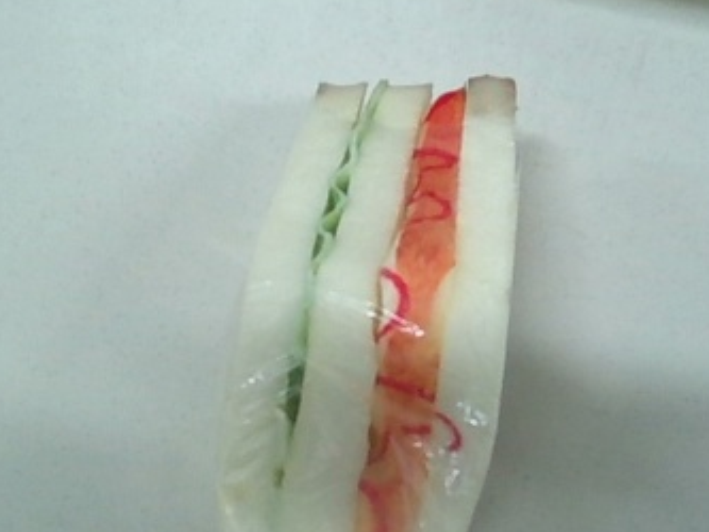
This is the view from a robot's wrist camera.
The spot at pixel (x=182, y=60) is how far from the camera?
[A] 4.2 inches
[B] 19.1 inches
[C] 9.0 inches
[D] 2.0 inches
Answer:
C
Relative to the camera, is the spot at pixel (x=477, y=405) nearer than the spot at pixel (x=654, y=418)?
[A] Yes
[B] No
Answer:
A
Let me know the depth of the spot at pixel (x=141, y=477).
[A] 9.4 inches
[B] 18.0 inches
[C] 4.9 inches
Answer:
A
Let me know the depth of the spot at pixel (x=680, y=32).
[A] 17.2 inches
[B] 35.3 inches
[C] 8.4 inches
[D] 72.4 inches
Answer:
C
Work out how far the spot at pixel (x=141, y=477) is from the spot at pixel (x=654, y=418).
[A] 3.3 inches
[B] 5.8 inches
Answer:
B
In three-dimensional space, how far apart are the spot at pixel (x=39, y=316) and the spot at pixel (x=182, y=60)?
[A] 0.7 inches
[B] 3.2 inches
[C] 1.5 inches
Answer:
B
